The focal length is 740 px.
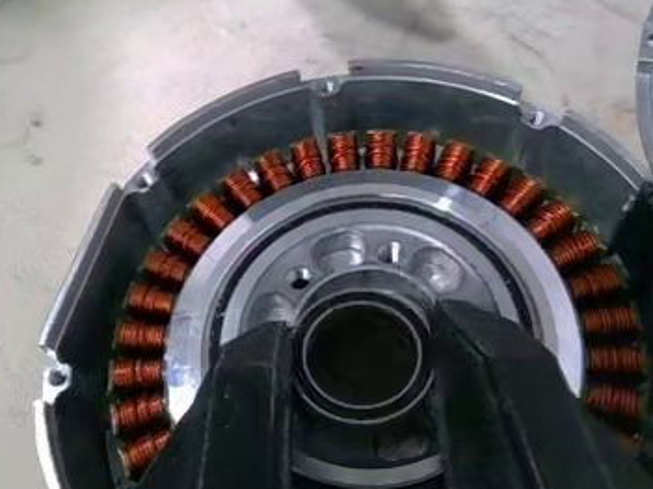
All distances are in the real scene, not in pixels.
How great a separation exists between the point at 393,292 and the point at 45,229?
89 mm

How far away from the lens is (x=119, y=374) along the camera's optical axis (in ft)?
0.350

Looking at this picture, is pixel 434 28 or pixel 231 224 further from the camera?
pixel 434 28

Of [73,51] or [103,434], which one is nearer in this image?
[103,434]

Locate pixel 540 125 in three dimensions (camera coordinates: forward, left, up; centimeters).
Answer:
(11.4, -3.3, 1.8)

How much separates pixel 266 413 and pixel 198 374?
1.39 inches

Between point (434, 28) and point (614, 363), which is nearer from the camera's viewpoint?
point (614, 363)

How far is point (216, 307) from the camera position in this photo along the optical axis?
0.108m

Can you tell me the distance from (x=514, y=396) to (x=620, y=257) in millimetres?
49

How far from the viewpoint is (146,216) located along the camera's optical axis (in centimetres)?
11.6

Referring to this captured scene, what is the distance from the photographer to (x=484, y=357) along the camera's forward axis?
0.256 feet

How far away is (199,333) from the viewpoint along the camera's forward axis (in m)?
0.107

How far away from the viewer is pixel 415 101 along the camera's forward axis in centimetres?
11.9

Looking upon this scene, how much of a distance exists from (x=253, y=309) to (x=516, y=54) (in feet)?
0.296

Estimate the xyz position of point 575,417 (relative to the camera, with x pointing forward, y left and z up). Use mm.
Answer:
(68, -23, -16)

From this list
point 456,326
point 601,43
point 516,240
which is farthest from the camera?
point 601,43

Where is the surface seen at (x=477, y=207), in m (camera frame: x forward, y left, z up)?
(0.113, -0.023, 0.006)

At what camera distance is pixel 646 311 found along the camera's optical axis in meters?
0.106

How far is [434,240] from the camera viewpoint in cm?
11.0

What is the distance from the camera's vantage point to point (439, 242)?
0.110m

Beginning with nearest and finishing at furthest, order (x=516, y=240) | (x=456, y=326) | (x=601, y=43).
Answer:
(x=456, y=326) → (x=516, y=240) → (x=601, y=43)

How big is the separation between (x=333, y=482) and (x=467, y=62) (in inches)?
4.09

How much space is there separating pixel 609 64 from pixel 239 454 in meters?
0.127
